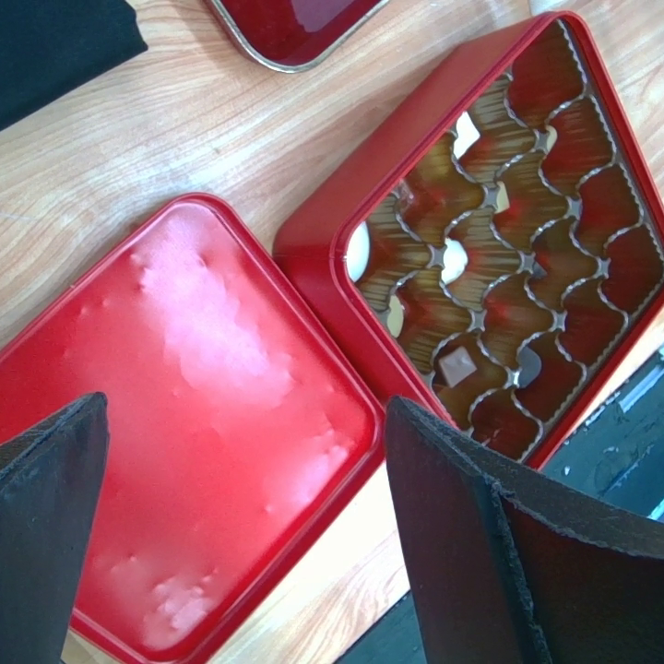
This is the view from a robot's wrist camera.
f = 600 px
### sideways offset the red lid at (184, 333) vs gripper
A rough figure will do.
left: 3 centimeters

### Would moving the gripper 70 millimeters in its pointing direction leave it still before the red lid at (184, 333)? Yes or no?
yes

